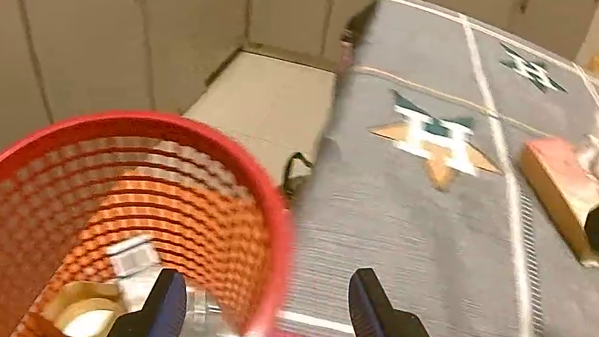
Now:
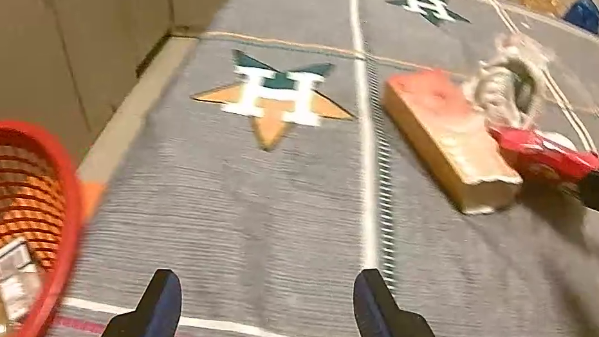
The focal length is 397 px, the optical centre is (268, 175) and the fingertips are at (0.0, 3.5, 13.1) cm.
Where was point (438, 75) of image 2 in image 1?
[562, 144]
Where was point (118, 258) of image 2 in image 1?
[331, 275]
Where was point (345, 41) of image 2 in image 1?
[477, 97]
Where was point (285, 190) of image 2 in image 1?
[461, 229]
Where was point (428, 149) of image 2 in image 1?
[560, 208]
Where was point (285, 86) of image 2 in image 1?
[442, 133]
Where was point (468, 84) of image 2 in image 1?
[583, 155]
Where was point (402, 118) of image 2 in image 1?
[537, 178]
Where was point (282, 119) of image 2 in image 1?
[446, 164]
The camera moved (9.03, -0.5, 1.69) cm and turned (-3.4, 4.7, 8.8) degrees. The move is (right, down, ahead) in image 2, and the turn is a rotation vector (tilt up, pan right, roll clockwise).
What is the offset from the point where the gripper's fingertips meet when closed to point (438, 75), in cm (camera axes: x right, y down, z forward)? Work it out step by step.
Match in image 1: (562, 144)
Lens distortion: too large to triangulate
Depth ≈ 25.2 cm
Right of the camera ≈ 11.9 cm
Down from the camera ≈ -6.9 cm
Offset = (right, down, depth) - fingertips = (11.9, -6.9, 25.2) - (0.0, 3.5, 13.1) = (11.9, -10.4, 12.1) cm
Between the fingers? no
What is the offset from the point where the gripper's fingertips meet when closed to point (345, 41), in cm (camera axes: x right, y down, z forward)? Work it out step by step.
Match in image 1: (477, 97)
Lens distortion: too large to triangulate
Depth ≈ 32.5 cm
Right of the camera ≈ 6.7 cm
Down from the camera ≈ -11.6 cm
Offset = (right, down, depth) - fingertips = (6.7, -11.6, 32.5) - (0.0, 3.5, 13.1) = (6.7, -15.1, 19.4) cm
Between the fingers? no
